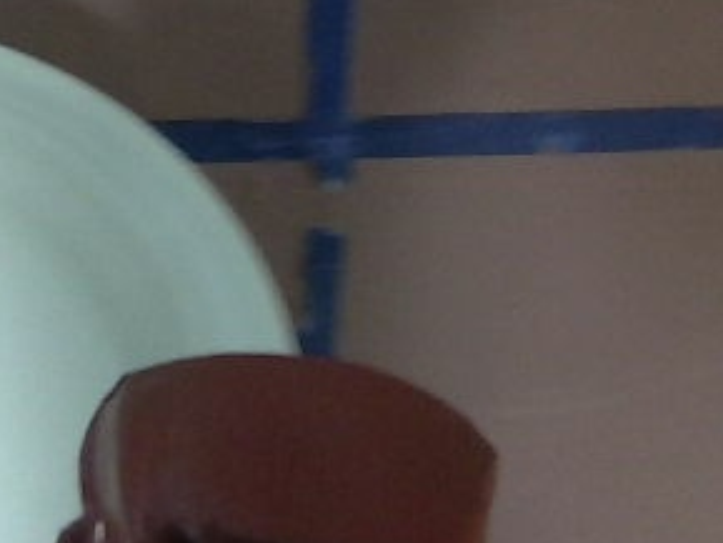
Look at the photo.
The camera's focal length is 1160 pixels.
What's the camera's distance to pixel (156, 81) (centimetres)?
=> 24.3 centimetres
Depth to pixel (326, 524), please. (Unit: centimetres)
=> 13.3 centimetres
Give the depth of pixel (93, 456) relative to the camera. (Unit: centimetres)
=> 15.1 centimetres
